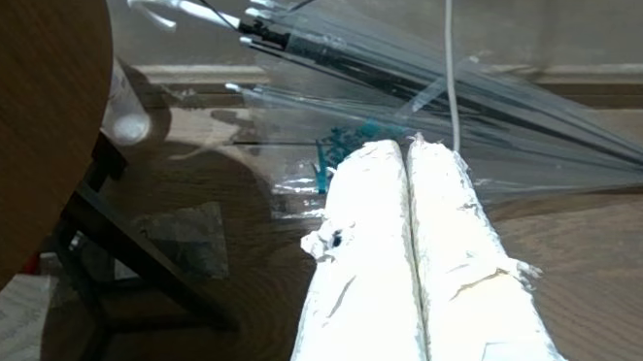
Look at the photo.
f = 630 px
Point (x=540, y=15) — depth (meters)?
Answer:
approximately 0.688 metres
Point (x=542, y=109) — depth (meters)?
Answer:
approximately 0.697 metres
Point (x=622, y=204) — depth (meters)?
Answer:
approximately 0.753 metres
